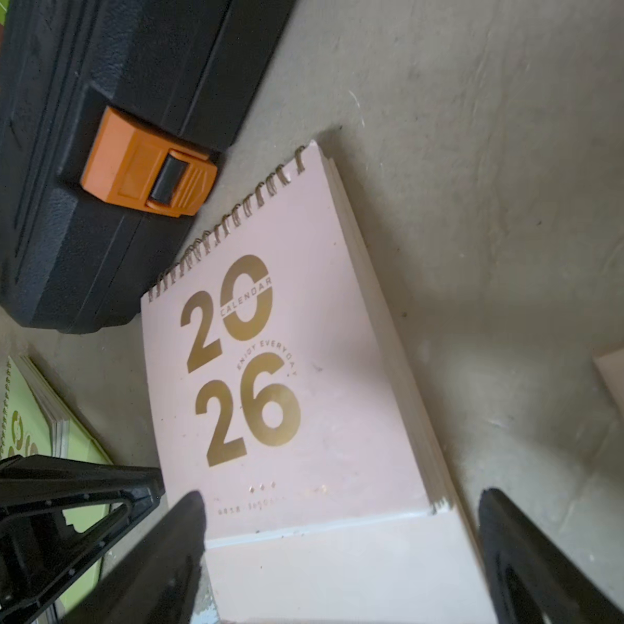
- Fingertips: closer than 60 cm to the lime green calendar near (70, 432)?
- yep
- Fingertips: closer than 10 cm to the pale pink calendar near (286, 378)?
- yep
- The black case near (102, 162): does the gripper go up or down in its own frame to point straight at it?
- up
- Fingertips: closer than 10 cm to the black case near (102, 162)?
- nope
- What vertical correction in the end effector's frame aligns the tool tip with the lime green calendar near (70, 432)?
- down: 12.5 cm
